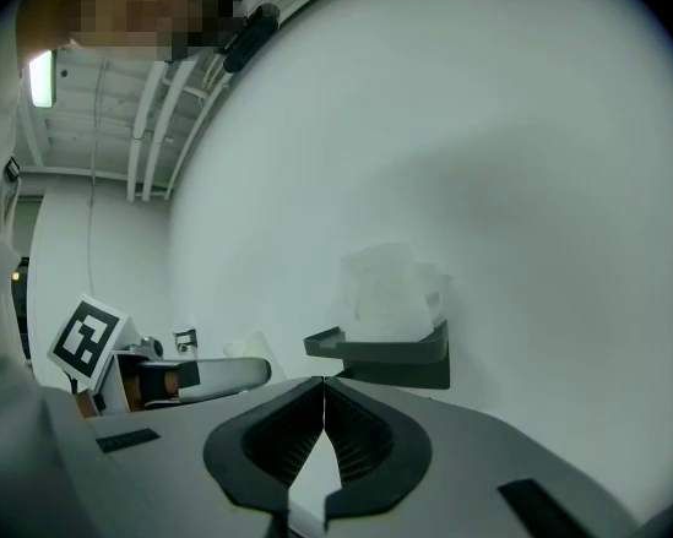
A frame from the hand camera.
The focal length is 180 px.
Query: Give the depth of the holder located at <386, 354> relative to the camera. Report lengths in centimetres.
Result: 16.7
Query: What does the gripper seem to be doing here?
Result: It seems to be approaching a small dark wall-mounted holder, though the exact task isn't clear.
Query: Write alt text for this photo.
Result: Fisheye view of a black gripper facing a dark holder on a white wall, with a black-and-white marker at the left.
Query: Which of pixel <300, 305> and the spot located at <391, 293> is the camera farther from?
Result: pixel <300, 305>
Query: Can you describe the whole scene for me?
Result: A wide-angle view shows a black gripper in front of a plain white wall, with a dark shelf-like holder and a pale patch on the wall above it. To the left are a tilted black-and-white square marker and some equipment. Pipes and a bright light can be seen near the ceiling.
